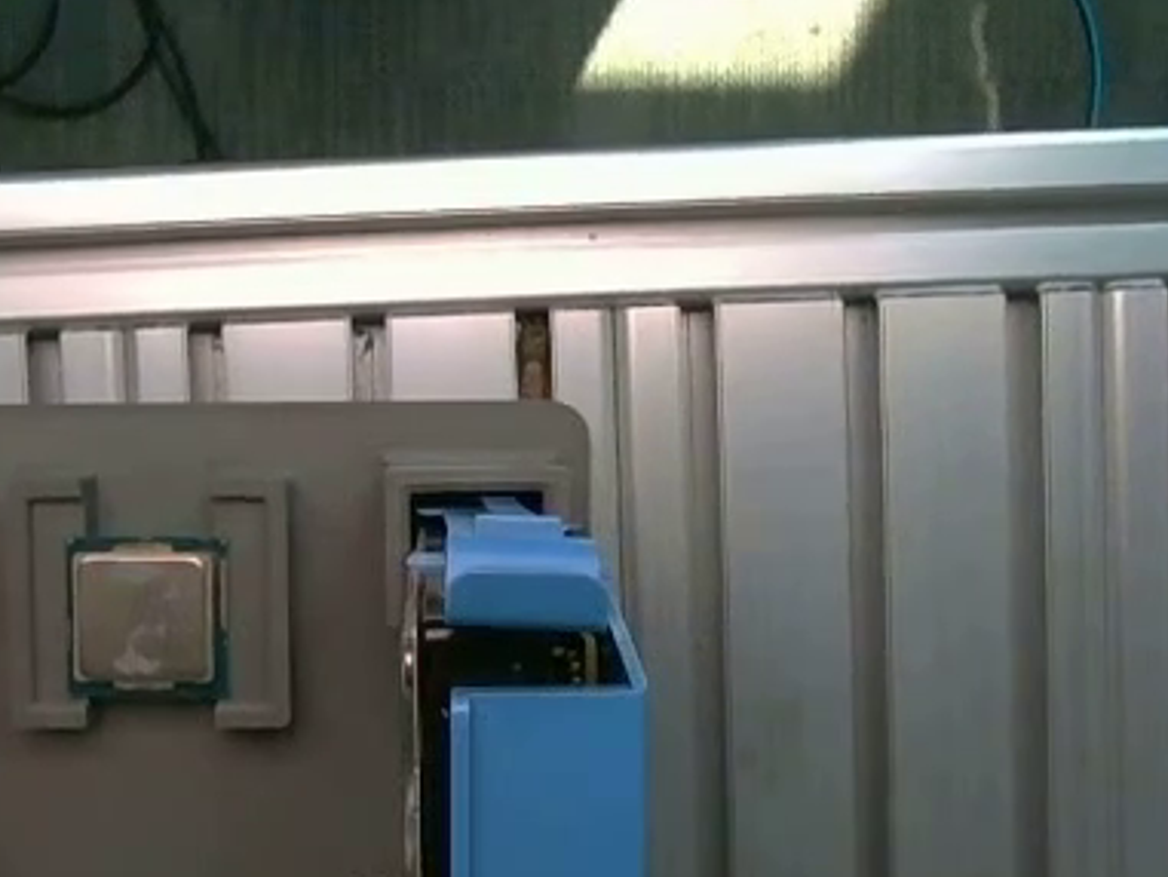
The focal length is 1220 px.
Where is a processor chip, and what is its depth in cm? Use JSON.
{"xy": [145, 620], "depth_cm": 27.8}
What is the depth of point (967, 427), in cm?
29.6
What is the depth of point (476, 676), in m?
0.13
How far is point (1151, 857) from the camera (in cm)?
29.9
